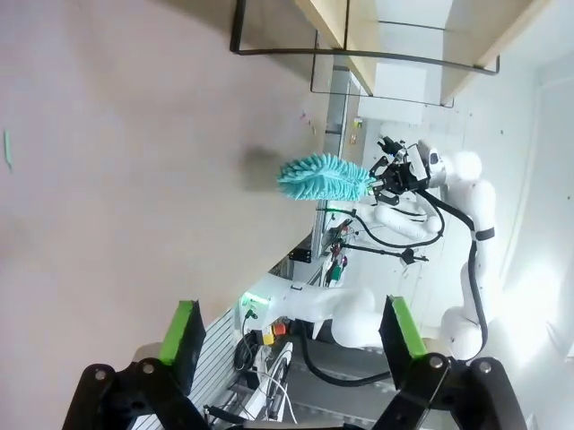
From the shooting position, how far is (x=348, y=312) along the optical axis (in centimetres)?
86.3

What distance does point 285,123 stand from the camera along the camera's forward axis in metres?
0.68

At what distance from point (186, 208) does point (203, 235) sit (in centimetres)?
6.2

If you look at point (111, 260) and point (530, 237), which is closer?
point (111, 260)

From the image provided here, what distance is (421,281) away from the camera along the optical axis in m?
2.68

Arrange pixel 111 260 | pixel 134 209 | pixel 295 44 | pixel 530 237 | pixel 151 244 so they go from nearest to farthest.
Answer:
pixel 111 260, pixel 134 209, pixel 151 244, pixel 295 44, pixel 530 237

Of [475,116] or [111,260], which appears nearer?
[111,260]

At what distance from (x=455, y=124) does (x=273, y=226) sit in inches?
88.00

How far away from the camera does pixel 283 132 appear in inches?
26.46

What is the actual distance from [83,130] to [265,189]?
426 mm

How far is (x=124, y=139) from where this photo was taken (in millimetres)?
282

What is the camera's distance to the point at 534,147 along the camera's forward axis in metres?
2.11

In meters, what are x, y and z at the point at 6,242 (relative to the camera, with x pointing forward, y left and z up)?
(0.178, 0.210, -0.017)

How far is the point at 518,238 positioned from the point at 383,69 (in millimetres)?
1809

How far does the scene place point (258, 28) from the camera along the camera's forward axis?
478 millimetres

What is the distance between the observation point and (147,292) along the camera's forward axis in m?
0.35

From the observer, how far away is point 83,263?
258 millimetres

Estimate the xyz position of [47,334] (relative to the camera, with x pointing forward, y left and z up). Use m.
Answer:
(0.220, 0.211, -0.102)

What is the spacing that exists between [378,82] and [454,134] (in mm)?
799

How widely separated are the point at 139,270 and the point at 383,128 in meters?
2.52

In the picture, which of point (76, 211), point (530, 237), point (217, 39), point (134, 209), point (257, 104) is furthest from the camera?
point (530, 237)

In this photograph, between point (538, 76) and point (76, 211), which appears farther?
point (538, 76)

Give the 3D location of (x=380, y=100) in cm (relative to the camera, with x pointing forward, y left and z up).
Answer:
(210.5, -65.5, 83.1)
